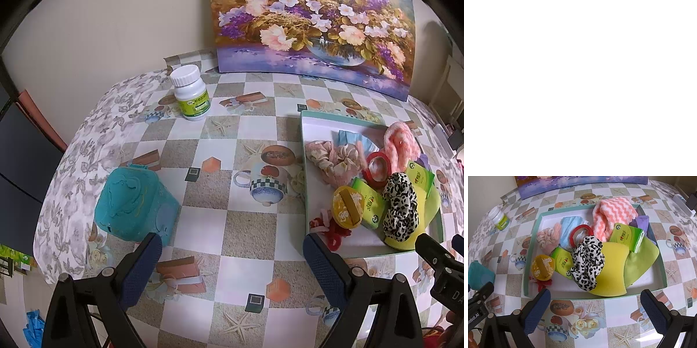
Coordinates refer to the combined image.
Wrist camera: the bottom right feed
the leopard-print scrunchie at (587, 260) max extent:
87 millimetres
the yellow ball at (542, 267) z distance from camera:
189 millimetres
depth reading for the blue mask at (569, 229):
243 millimetres
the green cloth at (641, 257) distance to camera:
206 millimetres
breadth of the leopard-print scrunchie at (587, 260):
54 millimetres
